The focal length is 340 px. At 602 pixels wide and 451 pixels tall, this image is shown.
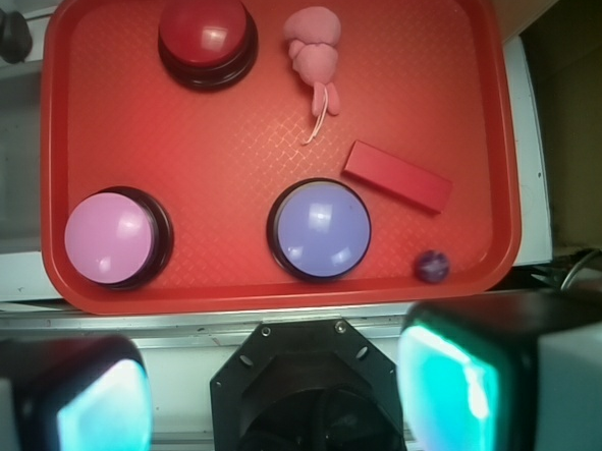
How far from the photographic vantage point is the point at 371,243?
0.289m

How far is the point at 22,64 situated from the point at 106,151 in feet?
0.411

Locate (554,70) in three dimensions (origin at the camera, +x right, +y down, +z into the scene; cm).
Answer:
(23.1, -14.1, 29.7)

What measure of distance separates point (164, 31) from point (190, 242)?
0.171 m

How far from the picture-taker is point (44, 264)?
25.4 cm

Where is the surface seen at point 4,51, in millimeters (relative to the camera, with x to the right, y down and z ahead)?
(-266, -159, 261)

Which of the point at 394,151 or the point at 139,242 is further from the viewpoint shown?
the point at 394,151

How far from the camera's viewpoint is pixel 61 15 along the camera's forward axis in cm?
26.7

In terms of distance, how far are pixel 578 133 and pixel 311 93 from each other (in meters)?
0.234

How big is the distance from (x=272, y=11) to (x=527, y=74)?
24.5cm

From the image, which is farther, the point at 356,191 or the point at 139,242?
the point at 356,191

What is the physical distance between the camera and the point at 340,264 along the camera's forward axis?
255mm

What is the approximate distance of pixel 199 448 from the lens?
269 millimetres

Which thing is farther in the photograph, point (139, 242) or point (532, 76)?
point (532, 76)

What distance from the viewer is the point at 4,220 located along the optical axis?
0.905ft

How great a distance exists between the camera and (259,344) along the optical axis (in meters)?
0.256

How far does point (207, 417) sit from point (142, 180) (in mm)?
211

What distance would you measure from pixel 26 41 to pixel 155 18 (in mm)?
122

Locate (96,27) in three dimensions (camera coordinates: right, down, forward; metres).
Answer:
(-0.183, -0.179, 0.279)

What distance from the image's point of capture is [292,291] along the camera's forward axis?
10.75 inches

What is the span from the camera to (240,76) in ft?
0.933
